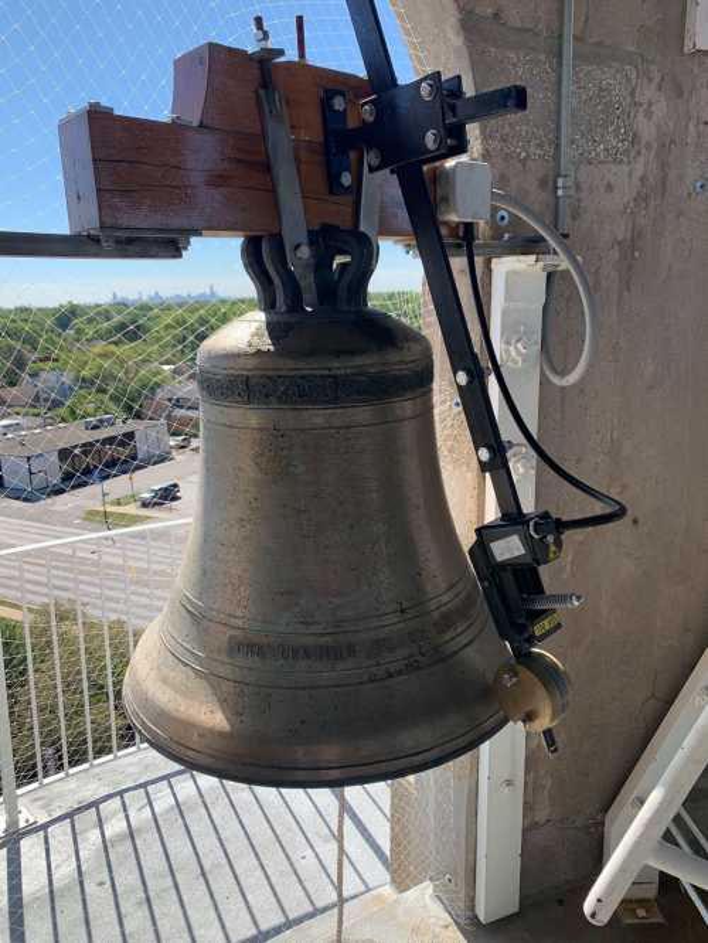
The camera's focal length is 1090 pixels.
The maximum extent of the large bronze bell at 320,567 is roughly 2.5ft.
Tip to tip, the metal clamp at 422,121 measures about 1.1ft.
The span of the electrical junction box at 463,191 from edge to edge is 0.3ft.
